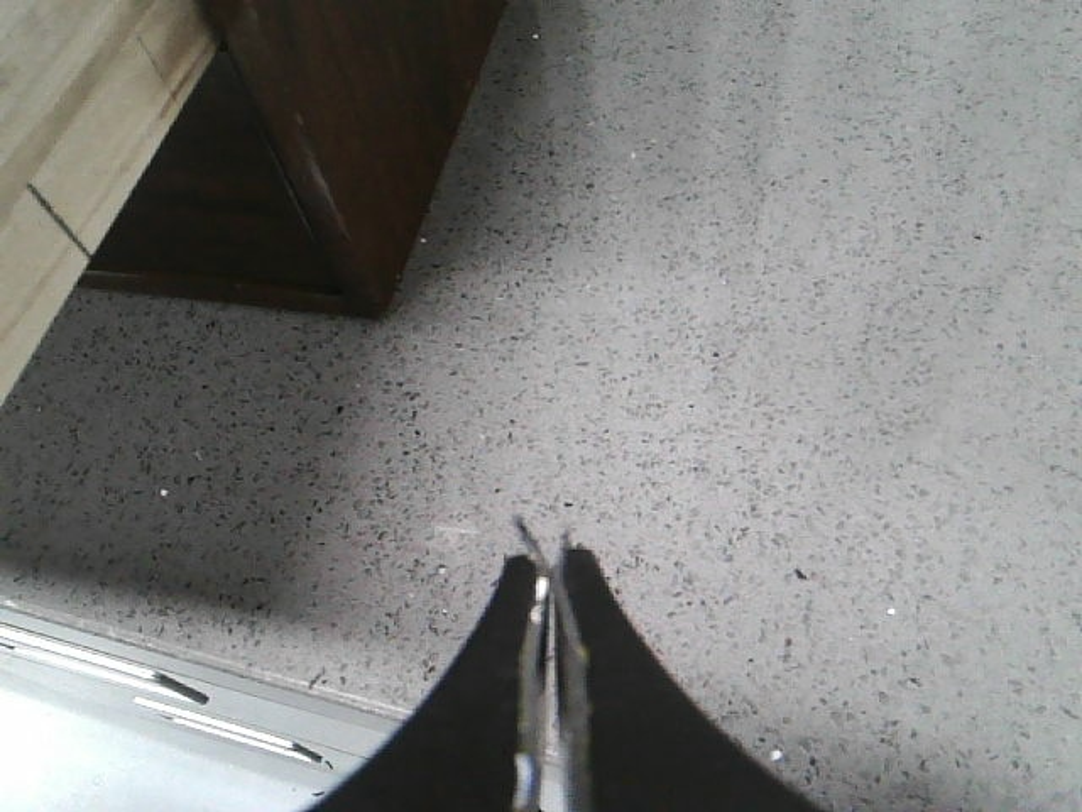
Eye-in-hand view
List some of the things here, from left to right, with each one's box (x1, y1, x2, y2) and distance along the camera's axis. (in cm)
1. light wooden board: [0, 0, 215, 401]; 18.2 cm
2. dark brown wooden furniture: [83, 0, 504, 315]; 25.4 cm

